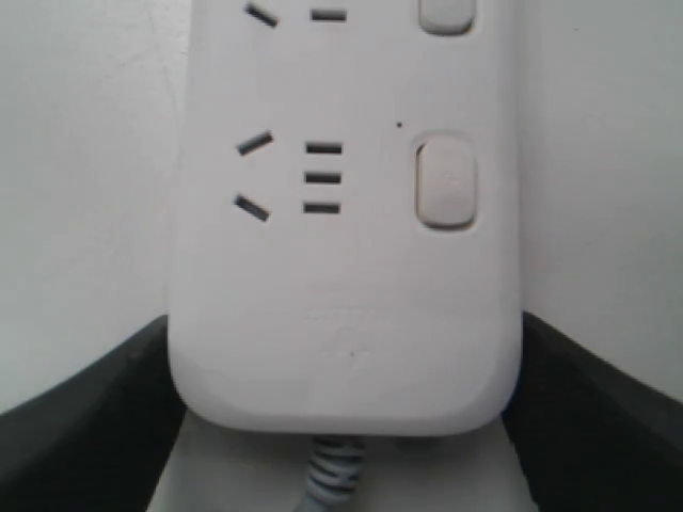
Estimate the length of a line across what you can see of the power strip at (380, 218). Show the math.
Physical span ≈ 6.6 cm
Endpoints: (185, 218), (517, 218)
Apparent span = 517 − 185 = 332 px
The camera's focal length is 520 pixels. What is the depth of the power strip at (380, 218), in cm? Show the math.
Distance from the camera = focal length × physical span ÷ apparent span = 520 × 6.6 ÷ 332 = 10.3 cm
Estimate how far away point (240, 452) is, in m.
0.12
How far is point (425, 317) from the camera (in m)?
0.10
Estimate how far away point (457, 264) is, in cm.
9.8
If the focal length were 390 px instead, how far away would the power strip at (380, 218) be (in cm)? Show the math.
Distance from the camera = focal length × physical span ÷ apparent span = 390 × 6.6 ÷ 332 = 7.8 cm
